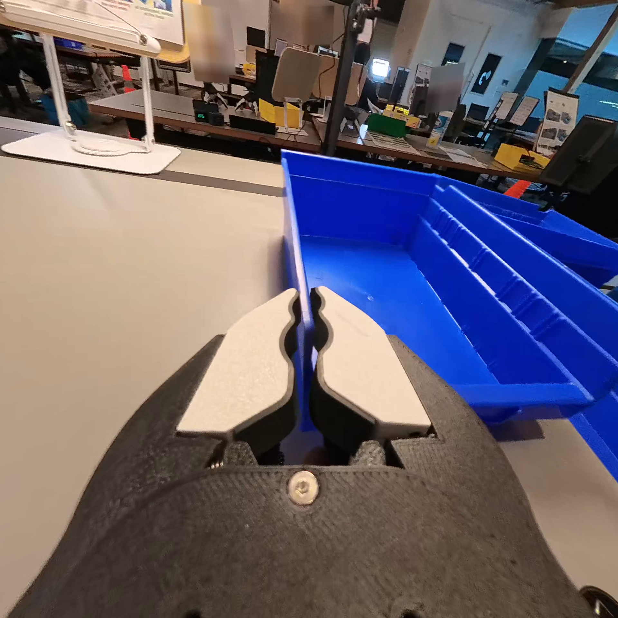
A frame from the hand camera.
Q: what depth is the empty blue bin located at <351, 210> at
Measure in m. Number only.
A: 0.355
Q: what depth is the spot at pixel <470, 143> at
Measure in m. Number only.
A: 3.903
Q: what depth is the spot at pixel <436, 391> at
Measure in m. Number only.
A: 0.074
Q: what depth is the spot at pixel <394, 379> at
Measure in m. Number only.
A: 0.077
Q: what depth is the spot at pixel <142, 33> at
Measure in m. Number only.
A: 0.388
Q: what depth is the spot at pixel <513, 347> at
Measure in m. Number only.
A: 0.225
